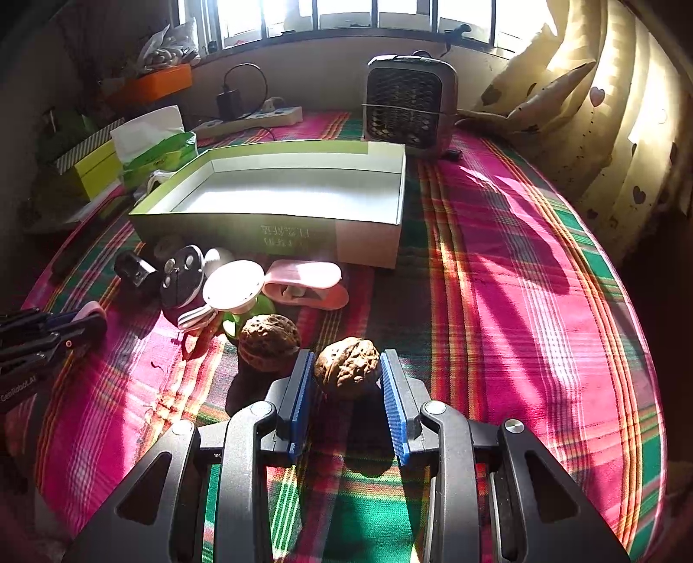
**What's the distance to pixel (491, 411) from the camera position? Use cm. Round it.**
~11 centimetres

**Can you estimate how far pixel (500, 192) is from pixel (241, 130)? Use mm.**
~484 millimetres

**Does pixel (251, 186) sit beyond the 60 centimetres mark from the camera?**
nope

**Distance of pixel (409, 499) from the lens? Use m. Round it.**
~0.09 metres

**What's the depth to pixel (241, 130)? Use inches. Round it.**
~17 inches

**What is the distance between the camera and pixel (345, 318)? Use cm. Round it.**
~15 centimetres

